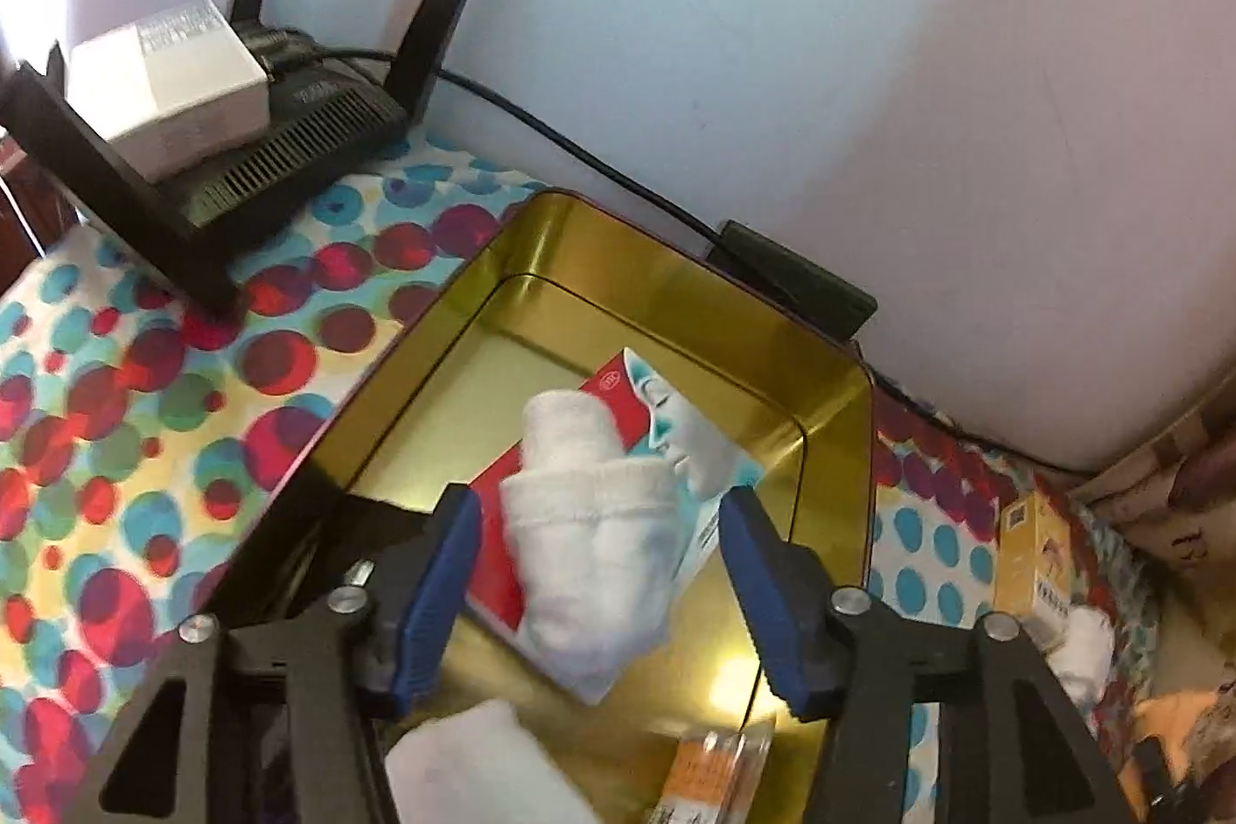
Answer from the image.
1. Could you tell me the width of the white cloth @ (590, 514)? Report lengths in cm. Number only.
4.0
2. What's the straight distance from the white cloth @ (590, 514) over to the gold tin tray @ (570, 286)? Report lengths in cm. Number only.
12.6
3. Which is farther away in this picture, the white cloth @ (590, 514) or the gold tin tray?
gold tin tray
